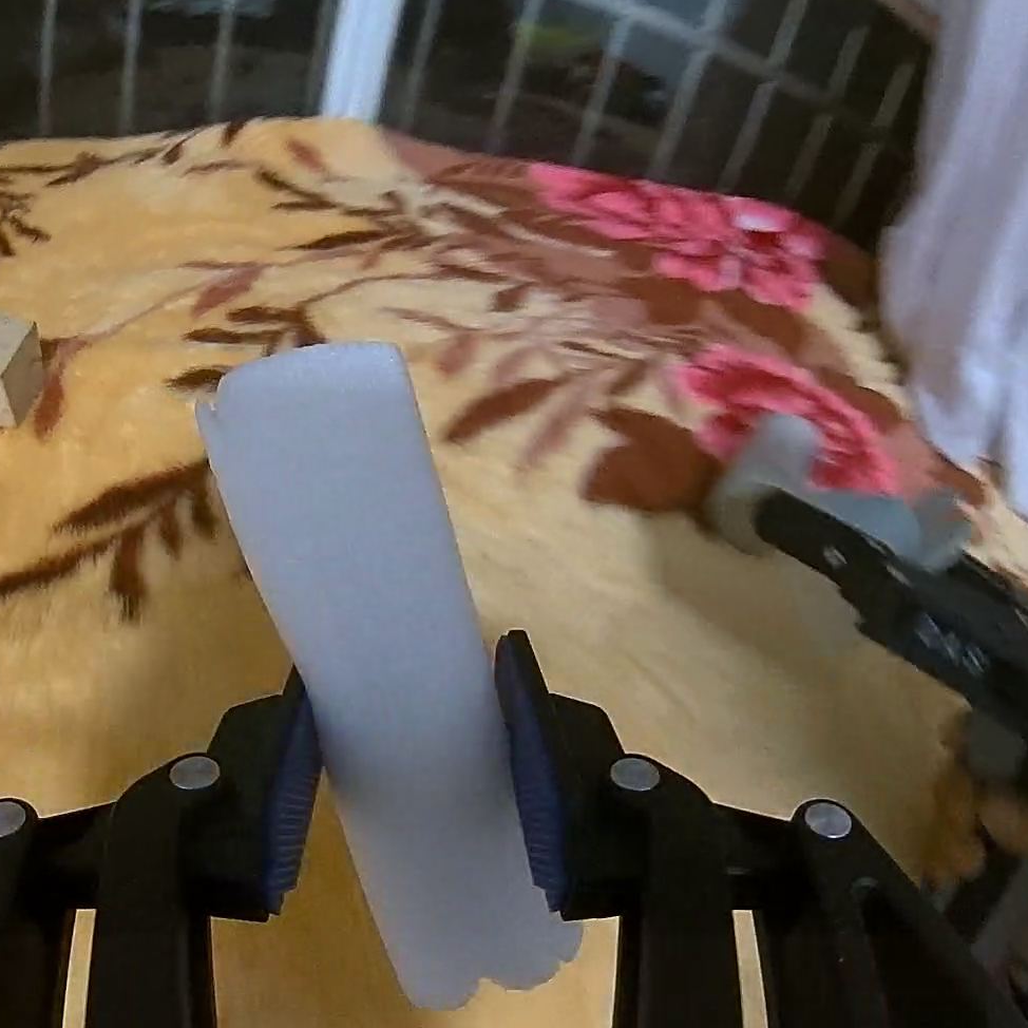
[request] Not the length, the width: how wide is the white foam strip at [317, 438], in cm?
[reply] around 3.0cm
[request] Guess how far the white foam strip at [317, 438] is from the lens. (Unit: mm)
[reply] around 101mm
